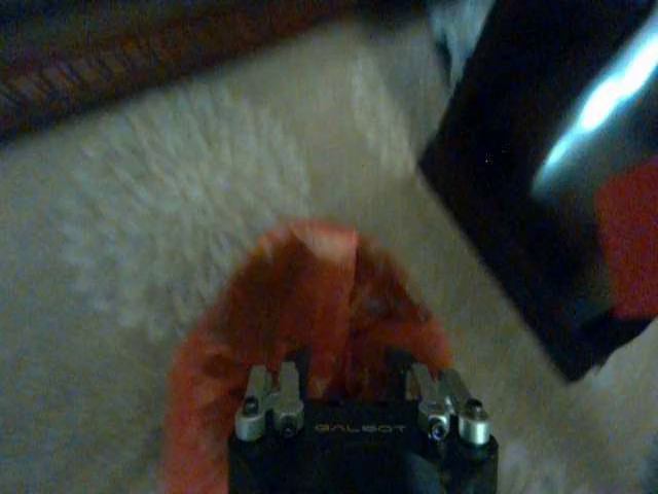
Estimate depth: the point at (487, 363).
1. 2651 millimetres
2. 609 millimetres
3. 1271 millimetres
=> 2
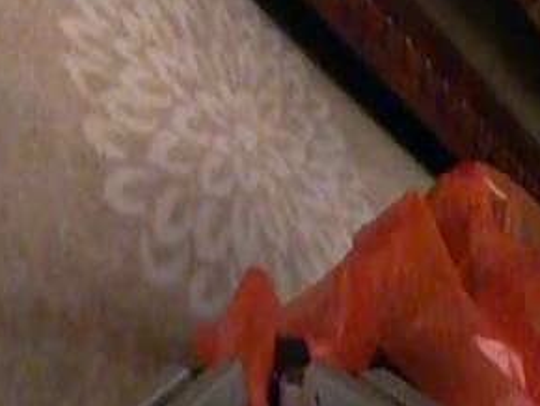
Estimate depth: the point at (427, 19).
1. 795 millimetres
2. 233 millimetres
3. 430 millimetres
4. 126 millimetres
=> 1
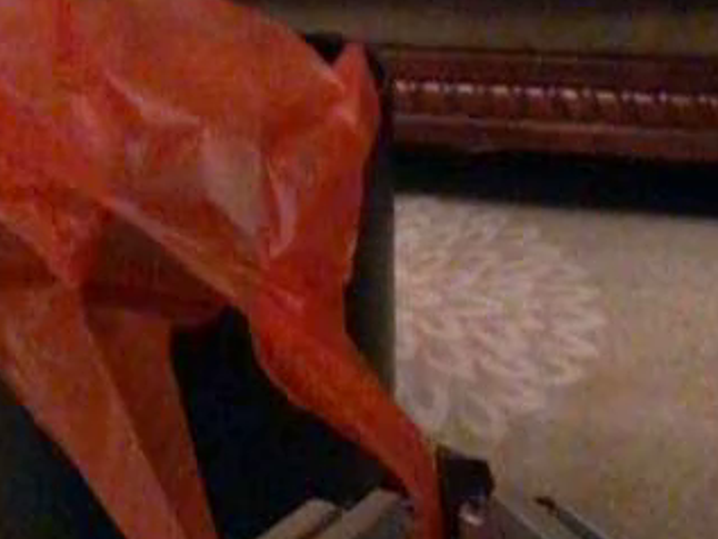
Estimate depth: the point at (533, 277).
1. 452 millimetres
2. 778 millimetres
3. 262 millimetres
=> 2
